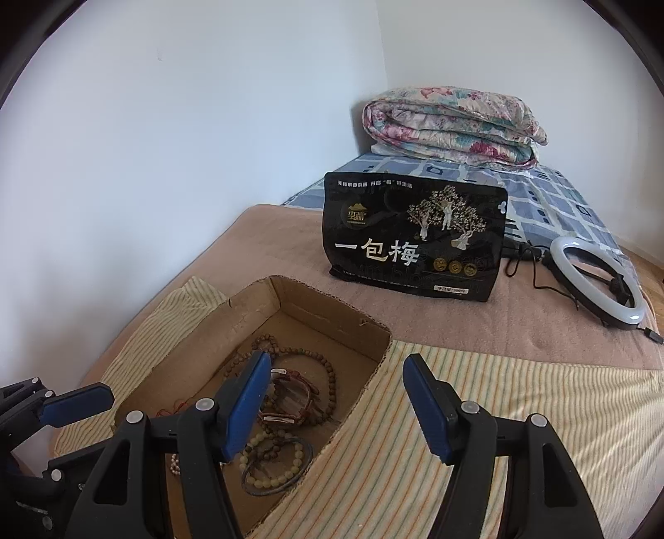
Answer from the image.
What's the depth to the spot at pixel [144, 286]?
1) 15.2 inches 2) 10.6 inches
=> 1) 15.2 inches
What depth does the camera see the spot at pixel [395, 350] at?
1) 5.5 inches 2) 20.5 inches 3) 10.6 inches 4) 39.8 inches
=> 3) 10.6 inches
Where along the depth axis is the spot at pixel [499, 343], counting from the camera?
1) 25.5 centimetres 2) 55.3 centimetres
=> 1) 25.5 centimetres
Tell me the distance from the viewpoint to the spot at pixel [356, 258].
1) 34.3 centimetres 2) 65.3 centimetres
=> 1) 34.3 centimetres
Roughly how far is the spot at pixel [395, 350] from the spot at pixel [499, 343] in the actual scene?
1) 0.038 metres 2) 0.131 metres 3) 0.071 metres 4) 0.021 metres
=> 2) 0.131 metres
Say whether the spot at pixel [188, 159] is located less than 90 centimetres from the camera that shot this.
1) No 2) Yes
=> 2) Yes
